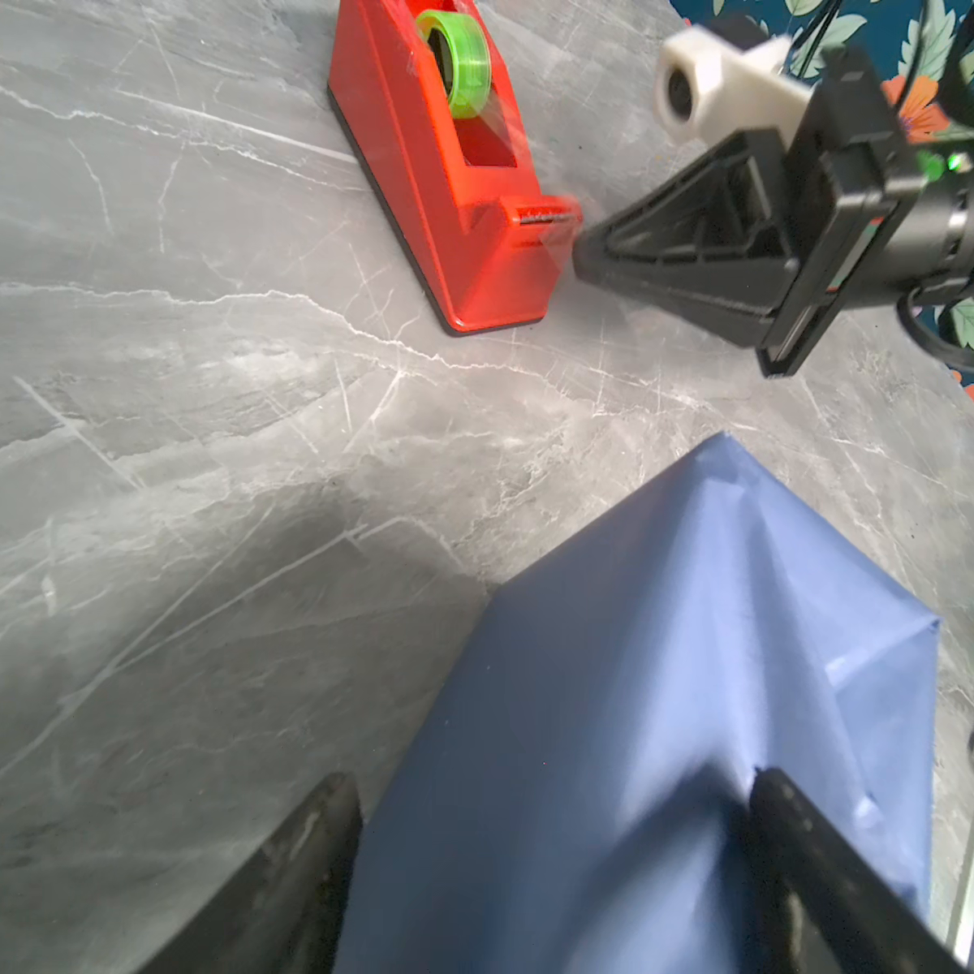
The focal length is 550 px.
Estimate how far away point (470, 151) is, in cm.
25.7
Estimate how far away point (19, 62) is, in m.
0.221
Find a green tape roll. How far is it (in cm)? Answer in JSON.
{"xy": [454, 35], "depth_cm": 23.8}
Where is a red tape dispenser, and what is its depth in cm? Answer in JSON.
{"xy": [422, 99], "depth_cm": 23.6}
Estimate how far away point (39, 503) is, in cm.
17.1
